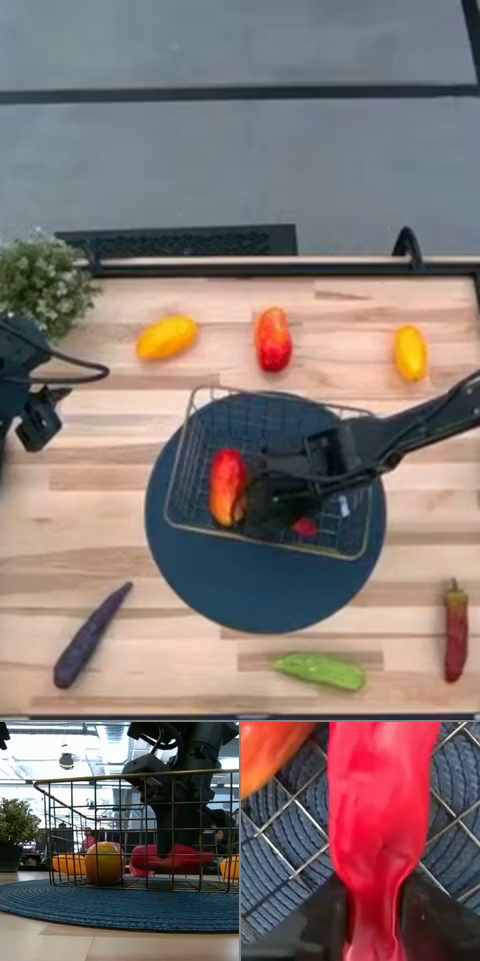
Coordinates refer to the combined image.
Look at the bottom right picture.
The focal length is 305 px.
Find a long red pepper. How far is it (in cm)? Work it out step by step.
Pixel: (378, 802)
Opposite edges: (329, 834), (425, 838)
Size in the image = √((425 − 329)² + (838 − 834)²) = 96 px
Real size ≈ 2.9 cm
Depth = focal length × real size ÷ size in the image = 305 × 2.9 ÷ 96 = 9.2 cm
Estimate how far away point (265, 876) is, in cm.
16.5
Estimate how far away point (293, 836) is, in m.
0.155
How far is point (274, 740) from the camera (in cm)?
10.4
